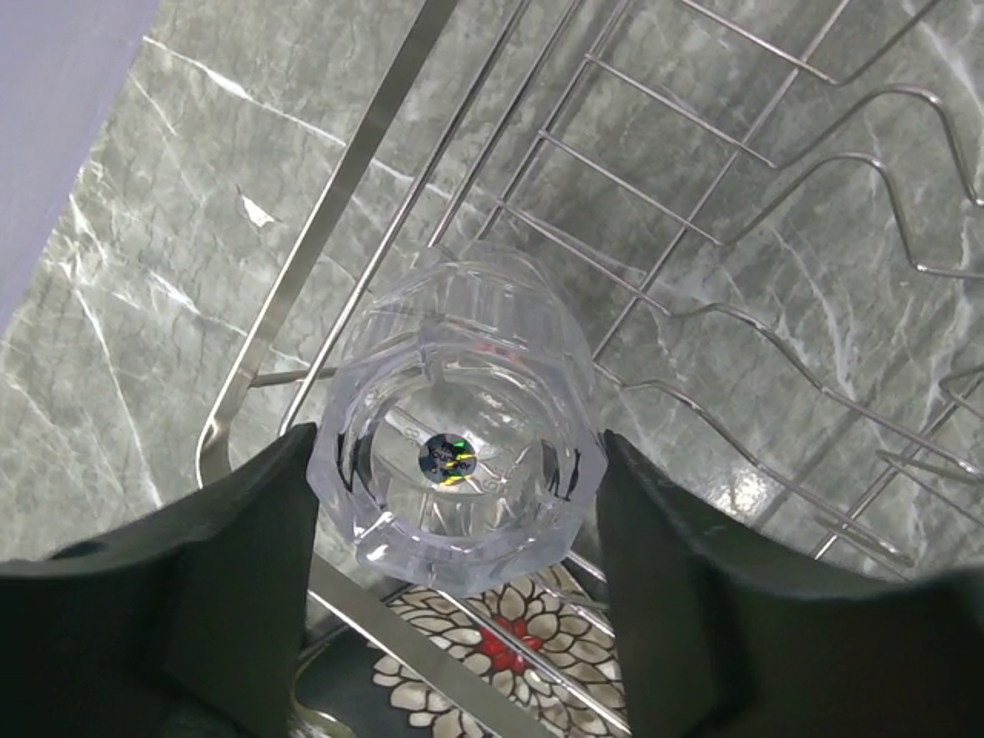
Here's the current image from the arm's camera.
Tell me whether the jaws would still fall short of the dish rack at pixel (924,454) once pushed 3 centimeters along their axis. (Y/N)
Y
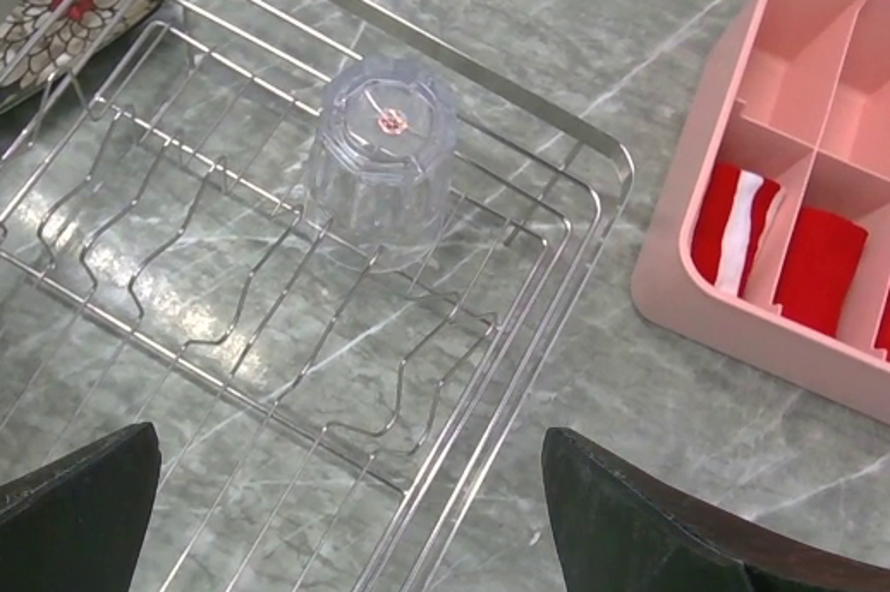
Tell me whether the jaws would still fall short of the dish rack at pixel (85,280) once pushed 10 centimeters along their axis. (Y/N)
Y
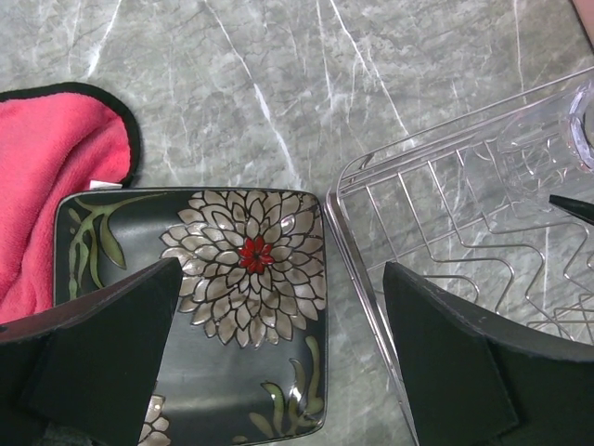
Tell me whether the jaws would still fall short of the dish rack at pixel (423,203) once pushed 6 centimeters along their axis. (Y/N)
Y
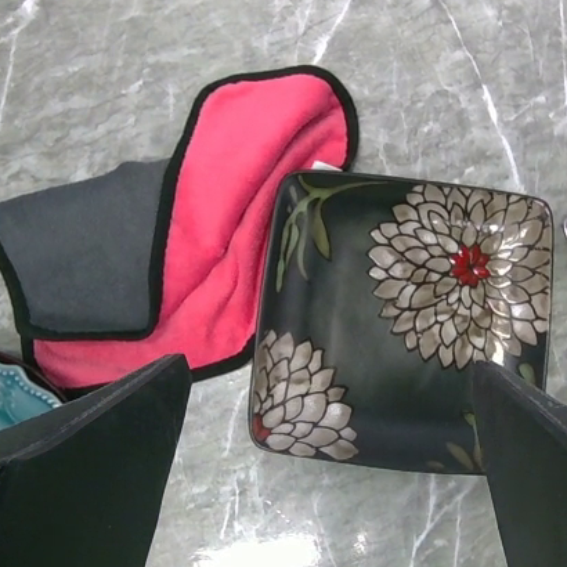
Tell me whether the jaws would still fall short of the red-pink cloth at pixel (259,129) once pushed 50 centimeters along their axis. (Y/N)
N
